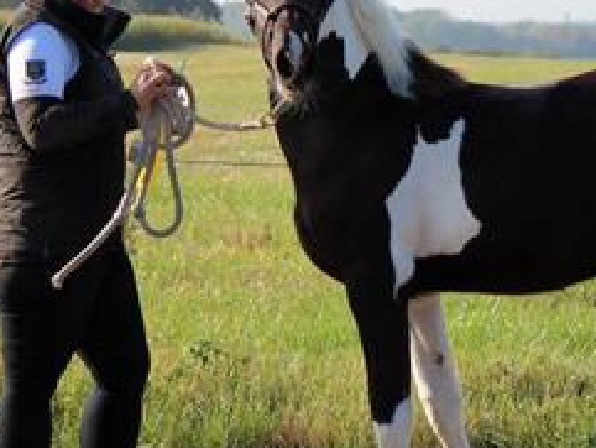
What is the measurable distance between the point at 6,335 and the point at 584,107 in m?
2.21

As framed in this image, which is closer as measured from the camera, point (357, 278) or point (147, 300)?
point (357, 278)

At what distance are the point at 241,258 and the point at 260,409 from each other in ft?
24.8

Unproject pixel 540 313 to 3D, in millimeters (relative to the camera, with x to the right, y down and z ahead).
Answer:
(1607, 593, 10764)

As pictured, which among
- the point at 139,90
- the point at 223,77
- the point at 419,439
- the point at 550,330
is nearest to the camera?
the point at 139,90

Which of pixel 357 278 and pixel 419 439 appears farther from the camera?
pixel 419 439

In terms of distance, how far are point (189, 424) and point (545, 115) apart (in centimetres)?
230

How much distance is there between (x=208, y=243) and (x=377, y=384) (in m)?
10.2

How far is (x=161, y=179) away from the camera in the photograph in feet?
73.6

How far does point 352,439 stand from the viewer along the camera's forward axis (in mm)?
7037

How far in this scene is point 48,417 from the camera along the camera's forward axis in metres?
5.93

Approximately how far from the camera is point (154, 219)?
61.6 feet

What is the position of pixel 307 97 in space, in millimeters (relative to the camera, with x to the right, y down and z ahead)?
(35, -450, 5824)

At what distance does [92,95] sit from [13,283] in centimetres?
71

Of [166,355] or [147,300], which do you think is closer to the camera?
[166,355]

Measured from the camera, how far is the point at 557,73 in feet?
180

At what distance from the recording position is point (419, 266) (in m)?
5.84

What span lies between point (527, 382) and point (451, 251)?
6.75 feet

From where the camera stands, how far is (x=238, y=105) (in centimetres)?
3458

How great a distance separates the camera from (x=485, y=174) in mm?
5802

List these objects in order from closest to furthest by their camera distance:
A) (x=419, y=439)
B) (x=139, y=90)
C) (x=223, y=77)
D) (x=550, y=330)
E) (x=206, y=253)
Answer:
(x=139, y=90)
(x=419, y=439)
(x=550, y=330)
(x=206, y=253)
(x=223, y=77)

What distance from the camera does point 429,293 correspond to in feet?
19.7

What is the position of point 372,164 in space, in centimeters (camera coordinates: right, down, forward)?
(26, -21, 579)
